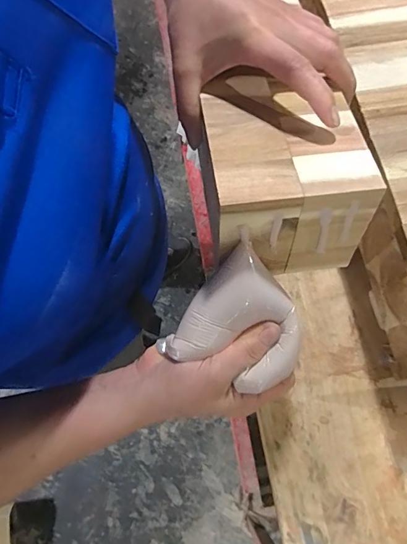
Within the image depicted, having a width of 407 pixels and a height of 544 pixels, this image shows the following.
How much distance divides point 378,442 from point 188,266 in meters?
0.986

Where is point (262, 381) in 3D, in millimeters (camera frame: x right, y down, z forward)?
(43, 79, 295)

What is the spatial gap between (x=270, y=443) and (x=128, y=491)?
2.899 feet

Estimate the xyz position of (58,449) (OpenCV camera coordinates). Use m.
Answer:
(-0.106, 0.129, 0.299)

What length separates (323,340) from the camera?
0.475 meters

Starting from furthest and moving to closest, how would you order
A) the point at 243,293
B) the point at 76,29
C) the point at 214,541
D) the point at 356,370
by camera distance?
the point at 214,541 → the point at 356,370 → the point at 243,293 → the point at 76,29

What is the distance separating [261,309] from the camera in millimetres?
287

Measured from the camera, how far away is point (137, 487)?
1.160 m

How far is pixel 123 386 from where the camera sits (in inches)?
12.06

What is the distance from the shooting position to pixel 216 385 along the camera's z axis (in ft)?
0.949

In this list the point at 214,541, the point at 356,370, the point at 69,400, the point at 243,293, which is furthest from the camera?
the point at 214,541

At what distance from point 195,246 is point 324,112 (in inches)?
45.46

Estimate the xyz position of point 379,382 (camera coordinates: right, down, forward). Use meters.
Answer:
(0.197, 0.123, 0.458)

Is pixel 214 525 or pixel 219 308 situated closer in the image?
pixel 219 308

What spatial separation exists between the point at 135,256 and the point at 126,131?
4.22 inches

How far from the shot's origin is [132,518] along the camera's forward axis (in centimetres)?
113.3

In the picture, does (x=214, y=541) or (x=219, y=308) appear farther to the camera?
(x=214, y=541)

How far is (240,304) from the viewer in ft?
0.930

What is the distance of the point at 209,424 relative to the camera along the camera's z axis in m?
1.210

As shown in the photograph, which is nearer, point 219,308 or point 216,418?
point 219,308

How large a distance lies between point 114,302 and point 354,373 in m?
0.280

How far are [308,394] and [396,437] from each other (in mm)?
101

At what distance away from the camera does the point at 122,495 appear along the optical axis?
1155 millimetres
